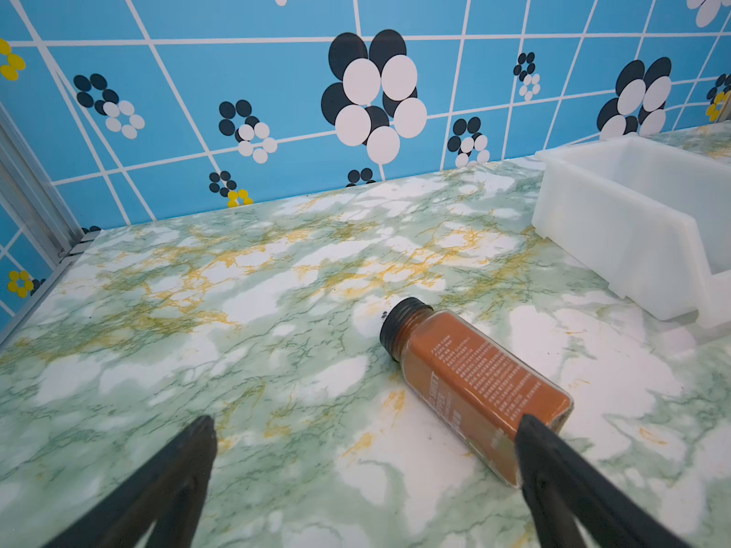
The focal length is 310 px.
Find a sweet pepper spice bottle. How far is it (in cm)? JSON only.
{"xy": [479, 387], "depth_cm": 16.1}
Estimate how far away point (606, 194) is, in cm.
25.1
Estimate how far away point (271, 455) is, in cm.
18.3
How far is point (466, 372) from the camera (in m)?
0.17
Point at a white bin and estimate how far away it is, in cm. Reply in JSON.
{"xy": [668, 219], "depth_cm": 21.0}
